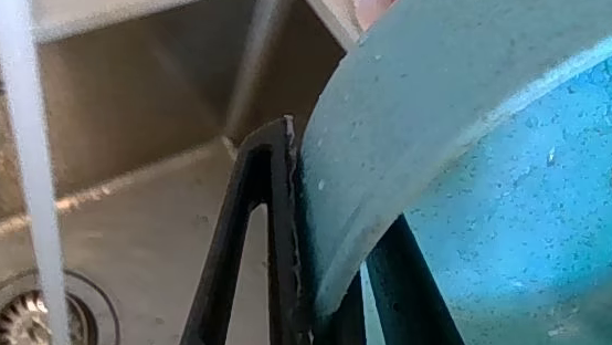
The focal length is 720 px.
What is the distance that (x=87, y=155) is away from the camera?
1.911 ft

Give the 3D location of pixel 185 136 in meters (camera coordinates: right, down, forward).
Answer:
(-0.112, -0.033, 0.650)

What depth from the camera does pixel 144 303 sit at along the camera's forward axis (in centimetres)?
59.1

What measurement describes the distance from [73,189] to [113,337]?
0.447ft

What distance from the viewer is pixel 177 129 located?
63.2cm

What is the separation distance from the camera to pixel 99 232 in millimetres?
611

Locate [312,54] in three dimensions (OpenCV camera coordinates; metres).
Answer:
(0.003, -0.092, 0.569)

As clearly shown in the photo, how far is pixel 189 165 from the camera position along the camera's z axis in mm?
671

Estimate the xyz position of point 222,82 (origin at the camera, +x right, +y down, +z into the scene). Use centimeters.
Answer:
(-7.4, -7.8, 61.8)

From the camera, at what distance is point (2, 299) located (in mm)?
556

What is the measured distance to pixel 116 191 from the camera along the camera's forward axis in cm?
63.5

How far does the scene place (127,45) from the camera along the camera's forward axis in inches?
19.98

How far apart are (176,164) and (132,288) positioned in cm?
13.0

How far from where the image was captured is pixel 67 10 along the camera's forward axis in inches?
18.32
